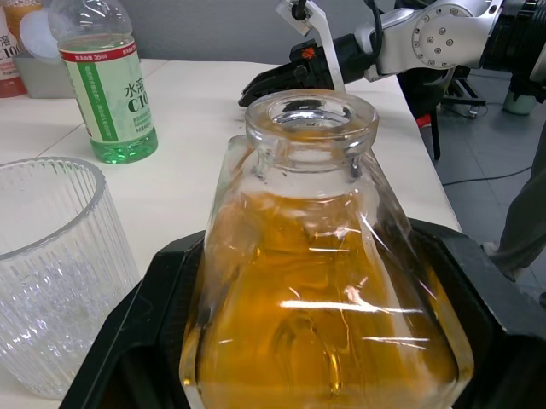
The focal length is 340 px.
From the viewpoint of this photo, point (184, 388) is 63 mm away.
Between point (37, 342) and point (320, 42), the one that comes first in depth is point (37, 342).
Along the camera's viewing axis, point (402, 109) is 435 mm out.
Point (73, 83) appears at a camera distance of 286 mm.
